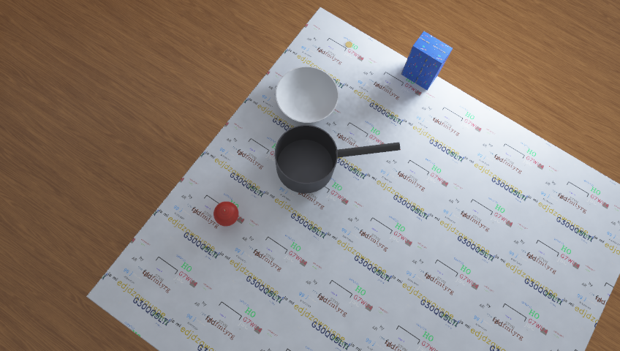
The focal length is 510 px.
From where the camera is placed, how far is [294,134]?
1.44m

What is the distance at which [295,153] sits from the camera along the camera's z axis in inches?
58.03

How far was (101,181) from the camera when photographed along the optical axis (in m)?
2.05

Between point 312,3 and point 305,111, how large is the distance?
3.418ft

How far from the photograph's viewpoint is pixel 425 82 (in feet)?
5.03

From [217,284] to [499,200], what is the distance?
0.82m

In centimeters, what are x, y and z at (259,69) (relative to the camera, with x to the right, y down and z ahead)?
(-22.1, -46.1, 224.2)

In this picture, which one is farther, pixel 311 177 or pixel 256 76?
pixel 256 76

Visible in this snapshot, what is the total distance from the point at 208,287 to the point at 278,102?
0.55 meters

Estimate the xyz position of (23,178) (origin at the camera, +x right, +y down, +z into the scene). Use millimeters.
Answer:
(-1135, 13, 2035)

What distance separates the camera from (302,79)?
1.54 metres

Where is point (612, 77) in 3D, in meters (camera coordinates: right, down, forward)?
(1.360, -0.443, 2.315)

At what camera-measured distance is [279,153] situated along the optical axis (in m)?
1.47

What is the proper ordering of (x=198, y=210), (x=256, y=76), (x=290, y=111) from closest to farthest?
1. (x=198, y=210)
2. (x=290, y=111)
3. (x=256, y=76)

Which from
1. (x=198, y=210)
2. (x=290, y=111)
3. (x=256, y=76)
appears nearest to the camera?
(x=198, y=210)

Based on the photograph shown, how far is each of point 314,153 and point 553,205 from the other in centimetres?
69.9

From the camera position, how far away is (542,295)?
1.38m

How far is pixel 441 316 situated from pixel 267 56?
1.39 m

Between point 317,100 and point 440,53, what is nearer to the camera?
point 440,53

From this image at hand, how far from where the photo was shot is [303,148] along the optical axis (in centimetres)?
148.1

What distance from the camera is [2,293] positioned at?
6.203 ft

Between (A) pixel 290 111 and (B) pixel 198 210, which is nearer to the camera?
(B) pixel 198 210

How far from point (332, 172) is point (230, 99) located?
0.96m
